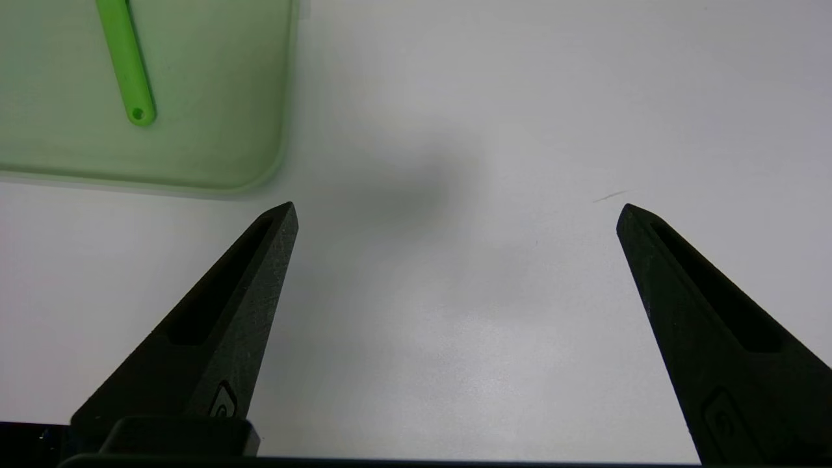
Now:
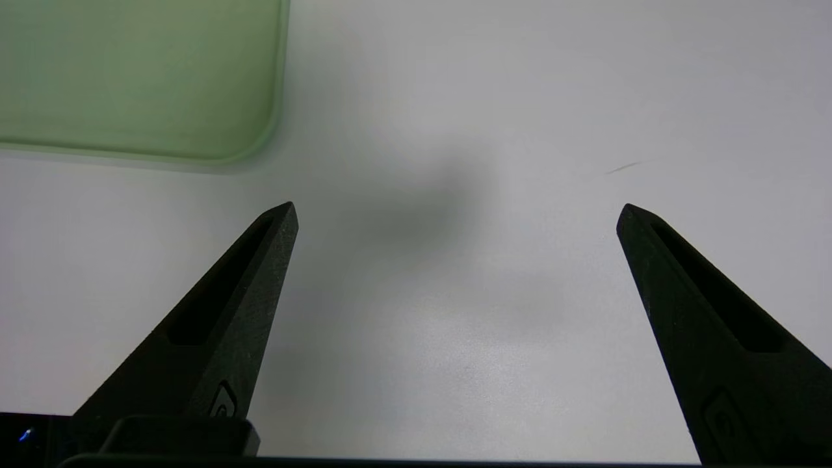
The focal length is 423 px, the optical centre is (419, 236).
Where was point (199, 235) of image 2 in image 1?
[210, 259]
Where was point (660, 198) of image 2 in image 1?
hidden
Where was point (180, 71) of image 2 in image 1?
[191, 103]
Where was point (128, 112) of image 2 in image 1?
[141, 142]
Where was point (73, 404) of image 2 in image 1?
hidden
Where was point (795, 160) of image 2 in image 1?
[769, 189]
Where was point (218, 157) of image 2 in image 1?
[228, 185]
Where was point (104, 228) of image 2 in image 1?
[119, 252]
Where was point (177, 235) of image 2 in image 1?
[189, 259]
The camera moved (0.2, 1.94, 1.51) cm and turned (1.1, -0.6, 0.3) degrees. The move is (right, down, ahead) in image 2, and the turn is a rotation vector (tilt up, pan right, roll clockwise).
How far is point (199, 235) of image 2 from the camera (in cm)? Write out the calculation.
In image 1: (210, 259)
Lens distortion: small
With the camera's turn undone = (210, 259) rotated by (-1.1, 0.6, -0.3) degrees = (215, 268)
Parallax in y = 268 - 235 = 33 px
Pixels from centre = 268 - 236 = 32 px
Depth = (focal length * move down - pixels from centre * move ahead) / parallax = (423 * 1.94 - 32 * 1.51) / 33 = (820.62 - 48.32) / 33 = 772.3 / 33 = 23.4 cm
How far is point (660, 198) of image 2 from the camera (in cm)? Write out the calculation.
In image 1: hidden, so can't triangulate
Depth by eye ~ 24.6 cm
